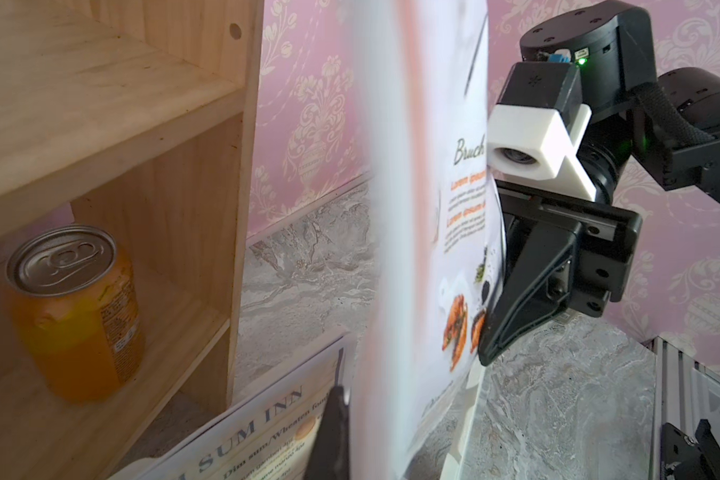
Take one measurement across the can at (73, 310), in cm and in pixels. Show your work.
Physical size ~ 11.8 cm
Opposite edges: (60, 227), (88, 400)
Apparent size = sqrt((88 - 60)**2 + (400 - 227)**2) = 175 px
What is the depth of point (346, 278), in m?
0.696
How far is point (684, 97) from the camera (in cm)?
25.3
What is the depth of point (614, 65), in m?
0.227
